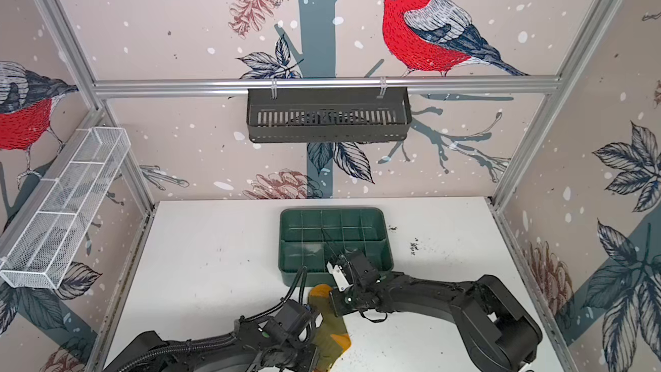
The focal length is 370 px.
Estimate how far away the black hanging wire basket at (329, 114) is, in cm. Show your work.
True size ≈ 16.5 cm
Edge pixels: (329, 86), (329, 143)
Apparent size = 143 - 86 = 57 px
Distance from the camera = focal length * true size / apparent size = 370 * 16.5 / 57 = 107.1 cm
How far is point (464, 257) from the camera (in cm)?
108.3
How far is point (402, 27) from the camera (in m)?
0.872
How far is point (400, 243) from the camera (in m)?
1.128
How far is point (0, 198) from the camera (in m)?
0.693
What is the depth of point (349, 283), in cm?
80.7
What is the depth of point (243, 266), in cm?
108.1
